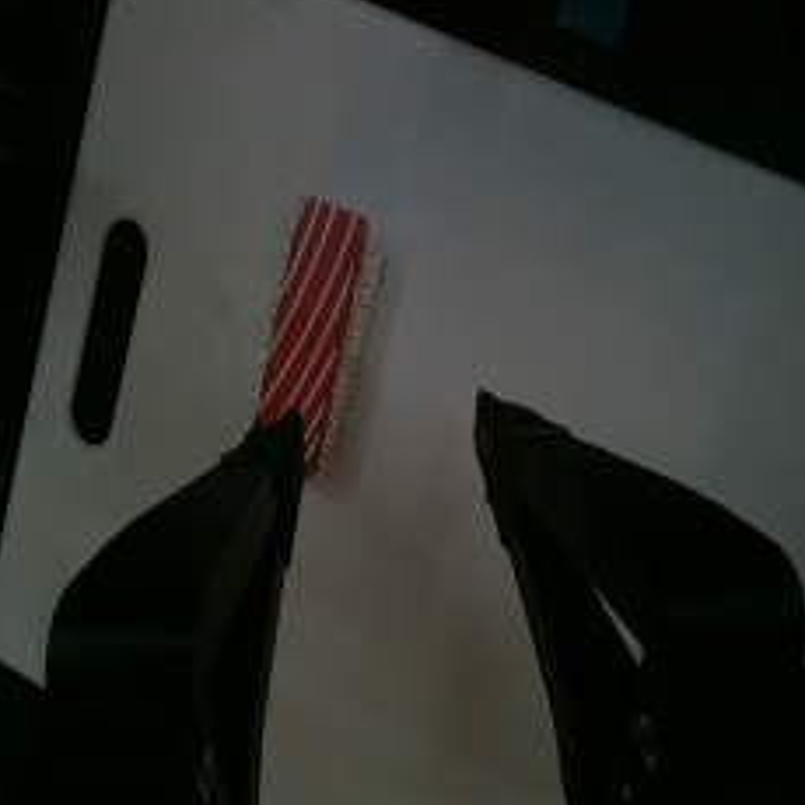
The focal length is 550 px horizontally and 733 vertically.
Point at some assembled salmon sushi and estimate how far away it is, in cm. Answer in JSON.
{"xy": [327, 323], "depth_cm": 19.9}
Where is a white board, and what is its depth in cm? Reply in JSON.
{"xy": [579, 232], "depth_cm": 21.2}
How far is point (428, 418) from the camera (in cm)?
22.5
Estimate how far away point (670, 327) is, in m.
0.209
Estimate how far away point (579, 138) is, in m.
0.209
